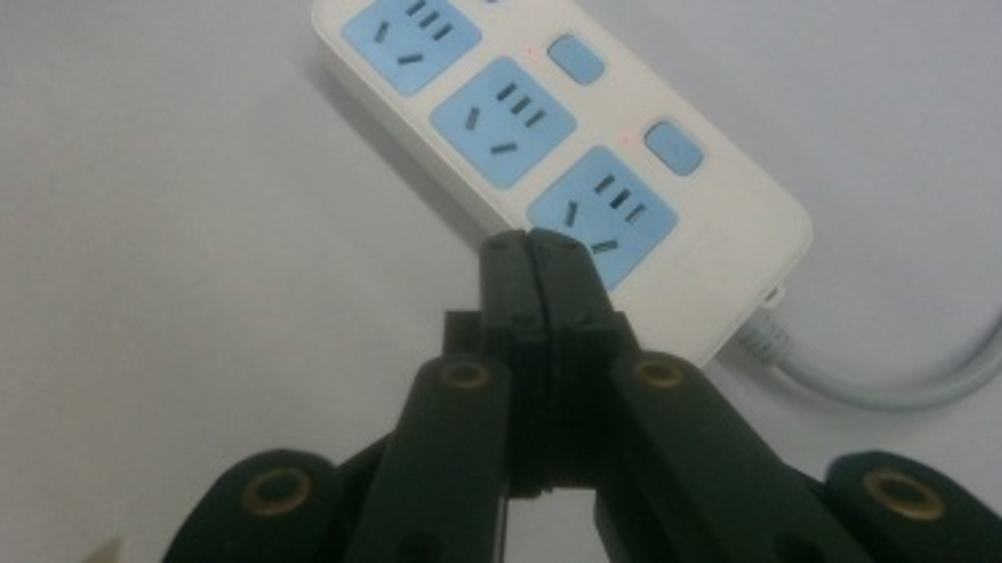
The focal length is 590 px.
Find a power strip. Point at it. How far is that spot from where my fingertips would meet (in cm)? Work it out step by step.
Where the fingertips would meet: at (522, 272), depth ~ 11.2 cm
Power strip: at (553, 136), depth ~ 18.2 cm
Forward = object depth - fingertip depth = 18.2 - 11.2 = 7.0 cm
Right of the fingertips ~ 1.5 cm
Down from the fingertips ~ -3.8 cm
Total distance = sqrt(forward**2 + right**2 + down**2) = sqrt(7.0**2 + 1.5**2 + (-3.8)**2) = 8.1 cm
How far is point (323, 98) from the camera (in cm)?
21.4
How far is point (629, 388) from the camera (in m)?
0.070
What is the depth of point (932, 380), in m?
0.196
